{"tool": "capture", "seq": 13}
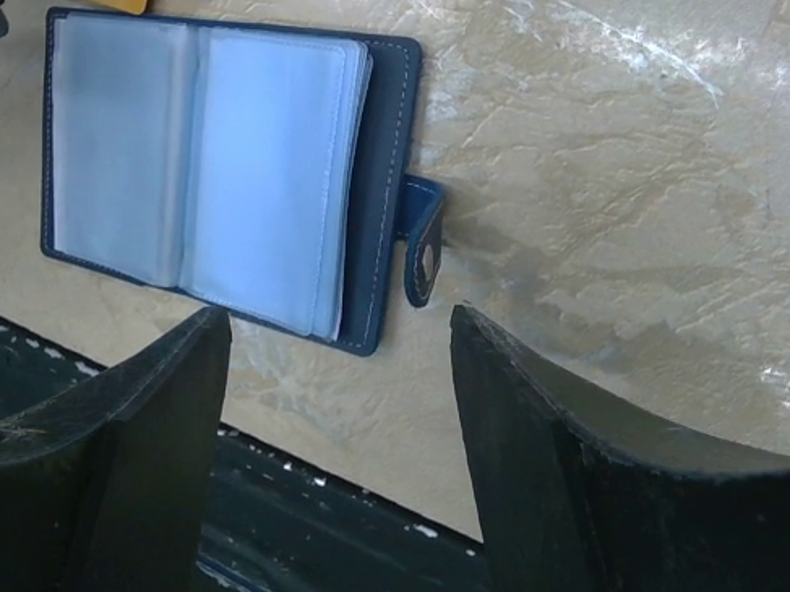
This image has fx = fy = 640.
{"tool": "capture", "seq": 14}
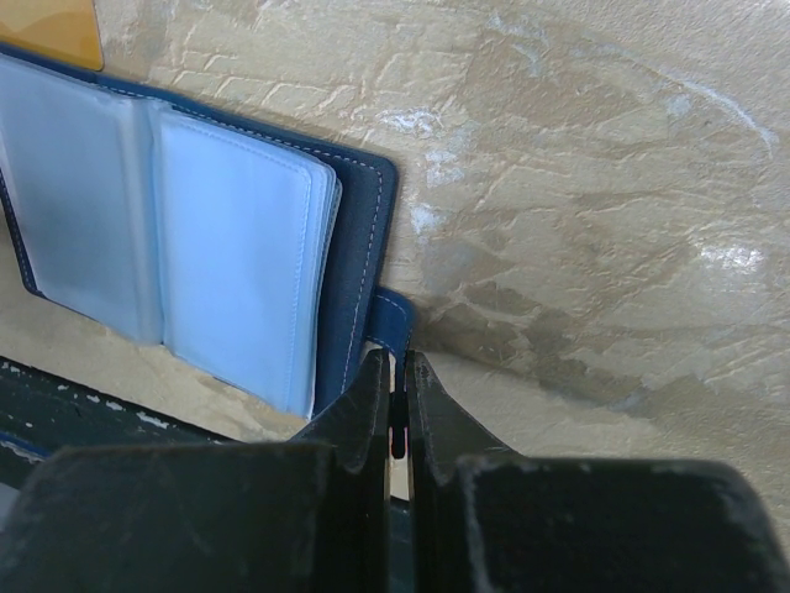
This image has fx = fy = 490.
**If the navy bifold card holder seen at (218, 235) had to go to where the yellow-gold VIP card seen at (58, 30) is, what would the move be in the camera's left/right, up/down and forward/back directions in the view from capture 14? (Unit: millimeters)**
50mm left, 64mm up, 2mm back

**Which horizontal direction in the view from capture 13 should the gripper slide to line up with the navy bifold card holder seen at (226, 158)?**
Left

